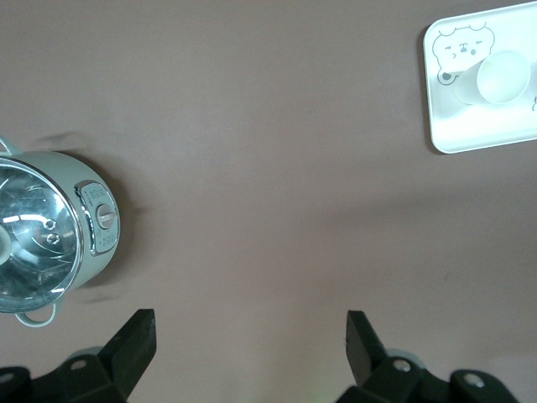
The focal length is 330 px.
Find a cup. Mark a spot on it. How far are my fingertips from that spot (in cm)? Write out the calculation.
Where the fingertips would meet: pixel (250, 328), depth ≈ 16.4 cm
Cup: pixel (498, 79), depth ≈ 49.4 cm
Ahead = object depth − fingertip depth = 49.4 − 16.4 = 33.0 cm
Right of the fingertips ≈ 35.9 cm
Down from the fingertips ≈ -25.5 cm
Distance = √(ahead² + right² + down²) = √(33.0² + 35.9² + (-25.5)²) = 55.0 cm
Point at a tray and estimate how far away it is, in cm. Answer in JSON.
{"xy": [457, 42], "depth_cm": 54.2}
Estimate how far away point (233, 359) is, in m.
0.656
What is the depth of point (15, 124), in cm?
58.3
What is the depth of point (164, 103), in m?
0.572
